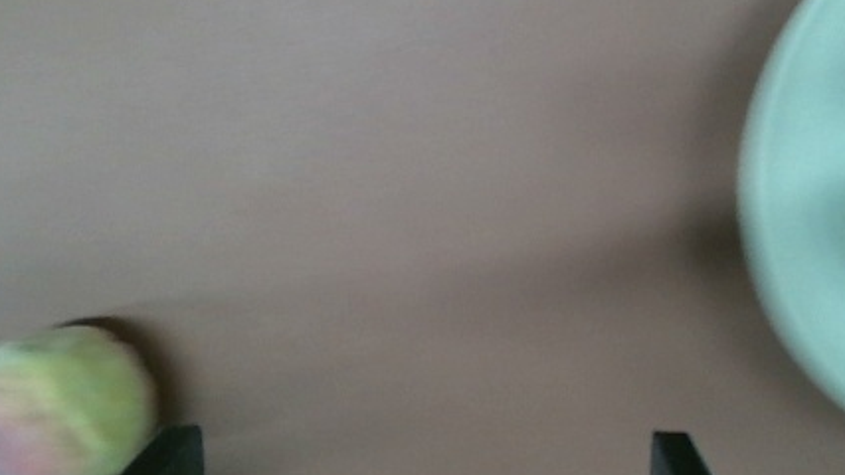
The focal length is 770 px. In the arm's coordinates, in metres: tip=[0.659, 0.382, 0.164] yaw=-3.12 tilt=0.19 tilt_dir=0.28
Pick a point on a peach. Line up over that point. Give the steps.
Peach: pixel (46, 412)
Spot straight below the gripper: (527, 244)
Error right in the picture ≈ -0.190 m
Error up in the picture ≈ -0.063 m
Picture right, in the arm's axes = (cos(yaw), sin(yaw)) = (cos(-3.12), sin(-3.12)) = (-1.000, -0.022)
Picture up, in the arm's axes = (-sin(yaw), cos(yaw)) = (0.022, -1.000)
Move = error right × picture right + error up × picture up = -0.190 × (-1.000, -0.022) + (-0.063) × (0.022, -1.000) = (0.189, 0.067) m
New position = tip + move = (0.659, 0.382) + (0.189, 0.067) = (0.848, 0.449) m
Length of the move = √(0.189² + 0.067²) = 0.201 m
Lined up to begin with (within 0.02 m)? 0.201 ≥ 0.02, so no
